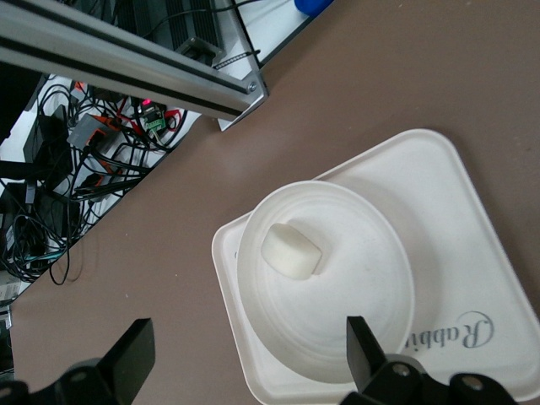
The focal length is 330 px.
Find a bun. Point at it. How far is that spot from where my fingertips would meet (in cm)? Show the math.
Where the fingertips would meet: at (250, 322), depth ≈ 16.4 cm
Bun: at (291, 251), depth ≈ 32.7 cm
Ahead = object depth − fingertip depth = 32.7 − 16.4 = 16.3 cm
Right of the fingertips ≈ 3.0 cm
Down from the fingertips ≈ -1.3 cm
Total distance = √(ahead² + right² + down²) = √(16.3² + 3.0² + (-1.3)²) = 16.6 cm
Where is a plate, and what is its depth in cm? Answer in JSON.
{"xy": [359, 282], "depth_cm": 32.0}
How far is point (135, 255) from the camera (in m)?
0.576
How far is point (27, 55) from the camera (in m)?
0.227
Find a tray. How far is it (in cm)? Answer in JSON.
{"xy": [447, 191], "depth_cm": 27.1}
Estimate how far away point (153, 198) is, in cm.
54.2
